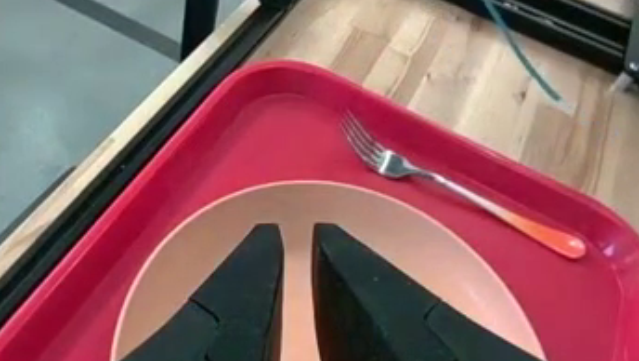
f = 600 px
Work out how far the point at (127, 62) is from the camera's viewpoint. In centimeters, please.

165.2 centimeters

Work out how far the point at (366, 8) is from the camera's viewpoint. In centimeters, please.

61.4 centimeters

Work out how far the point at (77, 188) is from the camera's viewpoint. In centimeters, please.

39.9 centimeters

